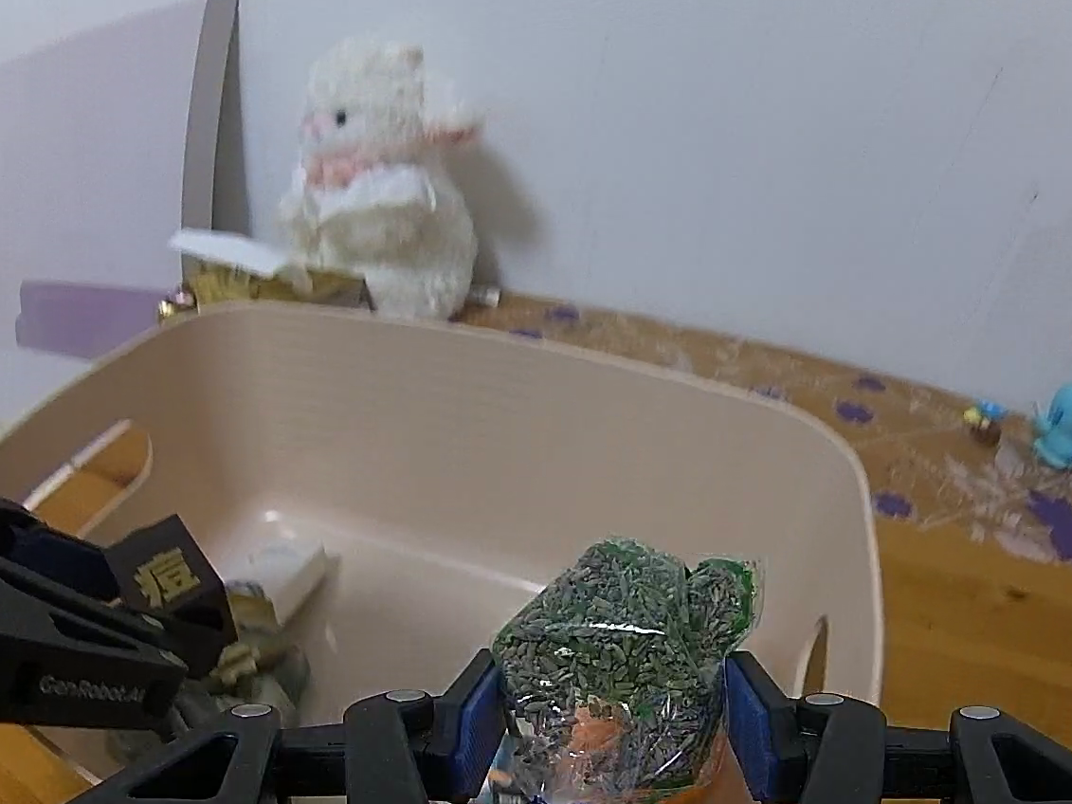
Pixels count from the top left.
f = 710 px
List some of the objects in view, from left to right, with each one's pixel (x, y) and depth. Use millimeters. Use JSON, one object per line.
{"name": "white plush toy", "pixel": [372, 195], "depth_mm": 427}
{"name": "small yellow toy", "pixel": [983, 418], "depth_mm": 467}

